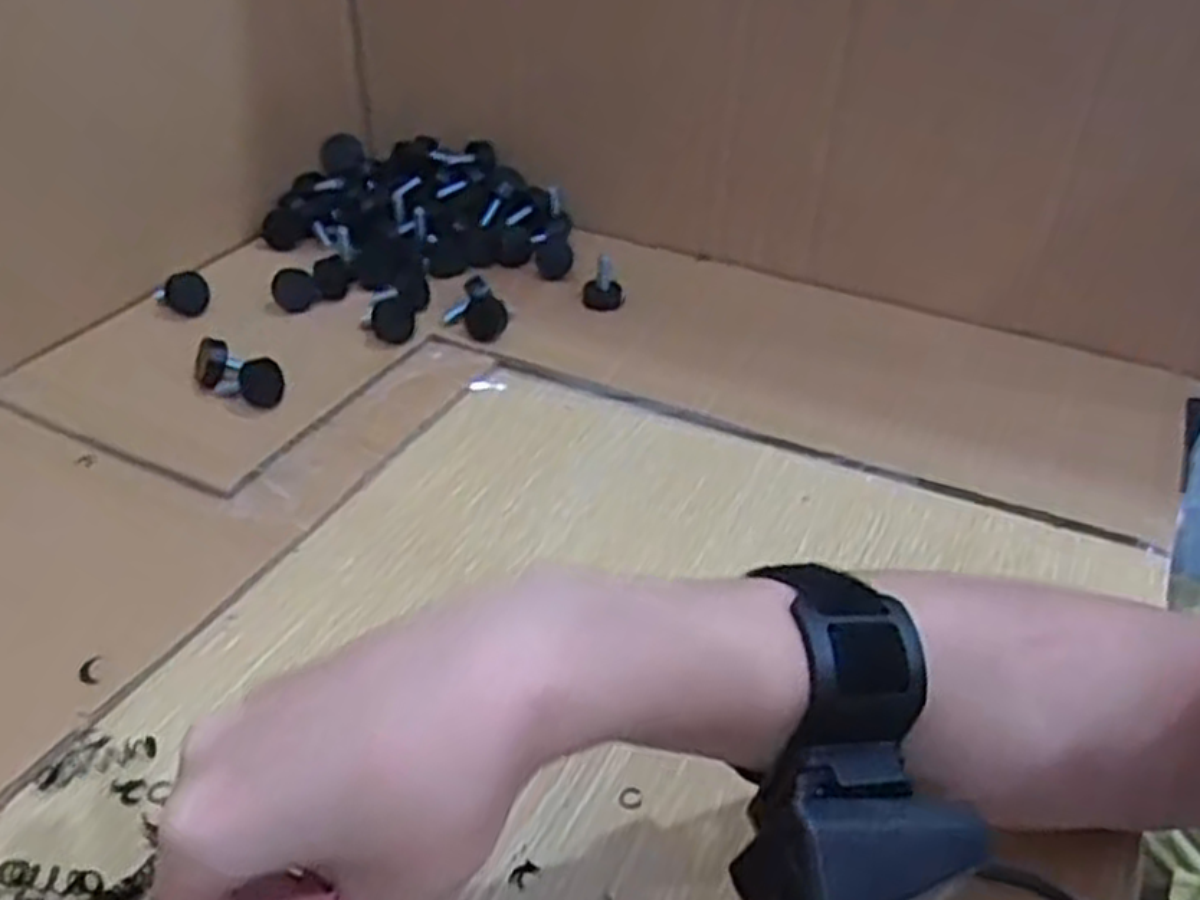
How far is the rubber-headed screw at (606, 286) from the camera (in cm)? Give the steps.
Edge pixels: (602, 254), (602, 312)
Actual span ≈ 3.6 cm
Apparent span = 312 - 254 = 58 px
Focal length ≈ 1050 px
Distance = focal length × actual span / apparent span = 1050 × 3.6 / 58 = 65.2 cm
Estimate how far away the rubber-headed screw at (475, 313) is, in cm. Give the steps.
Edge pixels: (480, 275), (447, 326)
Actual span ≈ 3.6 cm
Apparent span = √((480 - 447)² + (326 - 275)²) = 61 px
Distance = focal length × actual span / apparent span = 1050 × 3.6 / 61 = 62.0 cm
